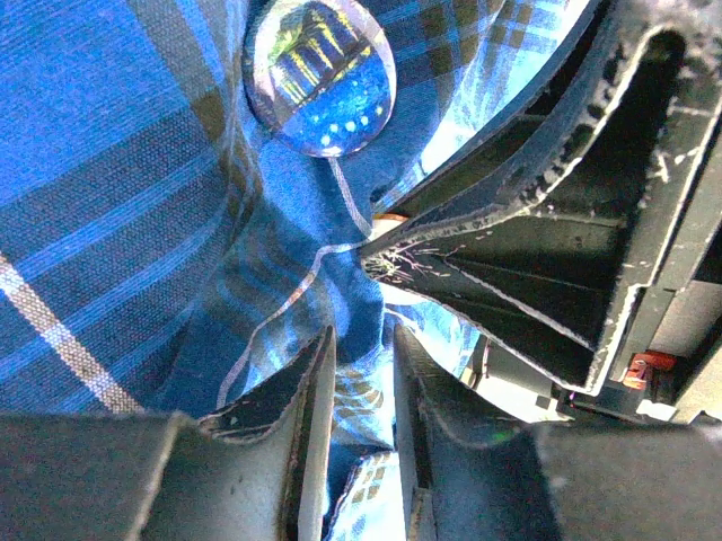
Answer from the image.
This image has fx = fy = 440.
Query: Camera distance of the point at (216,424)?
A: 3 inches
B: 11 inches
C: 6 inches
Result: A
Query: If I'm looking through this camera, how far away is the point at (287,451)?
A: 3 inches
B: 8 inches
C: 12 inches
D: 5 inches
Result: A
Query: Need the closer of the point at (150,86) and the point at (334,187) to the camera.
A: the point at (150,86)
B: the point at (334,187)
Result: A
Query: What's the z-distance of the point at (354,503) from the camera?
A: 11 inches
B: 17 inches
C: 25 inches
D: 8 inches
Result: D
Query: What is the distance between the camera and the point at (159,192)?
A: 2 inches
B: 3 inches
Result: B
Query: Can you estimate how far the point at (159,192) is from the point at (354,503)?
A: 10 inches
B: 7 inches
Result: B
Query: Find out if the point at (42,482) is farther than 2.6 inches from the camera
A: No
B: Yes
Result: A
